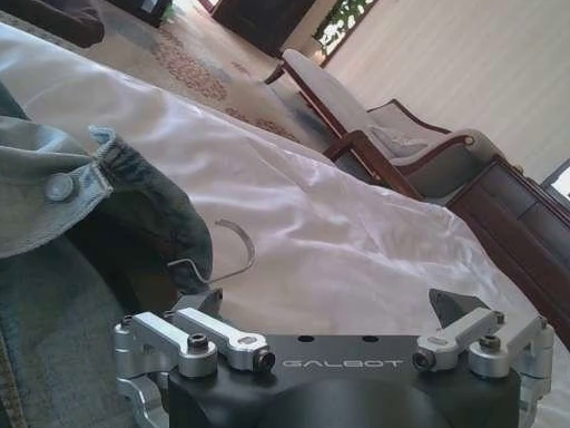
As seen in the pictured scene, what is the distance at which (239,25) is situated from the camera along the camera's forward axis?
444.8 centimetres

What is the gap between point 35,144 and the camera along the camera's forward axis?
30.7 cm

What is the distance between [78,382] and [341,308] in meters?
0.319

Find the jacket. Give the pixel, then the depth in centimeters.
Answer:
[35,194], 25.1 centimeters

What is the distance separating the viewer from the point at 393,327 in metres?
0.555

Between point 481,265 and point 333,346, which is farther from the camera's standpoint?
point 481,265

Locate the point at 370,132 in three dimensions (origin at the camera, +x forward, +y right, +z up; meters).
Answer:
(3.102, 0.619, 0.594)

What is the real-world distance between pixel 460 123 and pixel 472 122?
0.321ft

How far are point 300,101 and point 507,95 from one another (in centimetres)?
185.4

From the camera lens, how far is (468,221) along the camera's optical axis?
2800 mm

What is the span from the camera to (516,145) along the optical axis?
3.092 metres

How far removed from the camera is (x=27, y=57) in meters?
0.421

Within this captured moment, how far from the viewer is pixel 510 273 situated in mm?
2581

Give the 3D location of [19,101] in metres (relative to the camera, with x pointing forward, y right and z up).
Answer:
(0.397, -0.238, 0.101)

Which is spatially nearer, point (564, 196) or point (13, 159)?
point (13, 159)

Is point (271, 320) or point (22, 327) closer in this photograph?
point (22, 327)

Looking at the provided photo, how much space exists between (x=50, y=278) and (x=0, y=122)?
4.50 inches

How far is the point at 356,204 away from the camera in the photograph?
834mm
